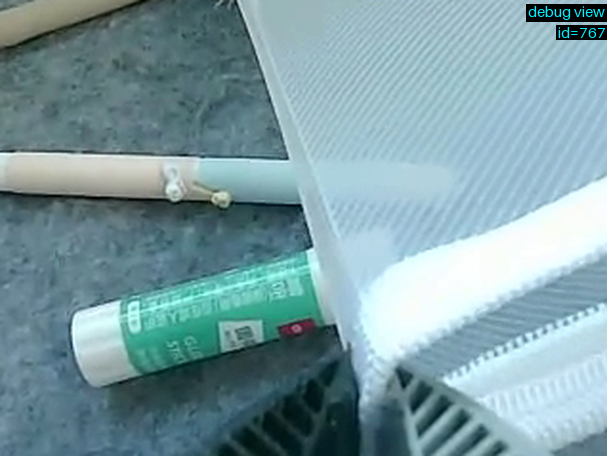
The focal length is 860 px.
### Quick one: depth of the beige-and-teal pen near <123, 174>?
About 23.7 centimeters.

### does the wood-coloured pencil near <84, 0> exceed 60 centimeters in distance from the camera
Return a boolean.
False

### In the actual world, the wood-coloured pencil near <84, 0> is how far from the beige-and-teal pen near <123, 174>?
About 7.2 centimeters.

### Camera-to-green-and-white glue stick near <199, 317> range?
About 20.4 centimeters.

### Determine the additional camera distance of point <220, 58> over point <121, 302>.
About 5.9 centimeters.

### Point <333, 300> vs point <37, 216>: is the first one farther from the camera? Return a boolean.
False

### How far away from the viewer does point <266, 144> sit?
About 24.8 centimeters.

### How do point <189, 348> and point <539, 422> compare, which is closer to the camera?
Point <539, 422>.

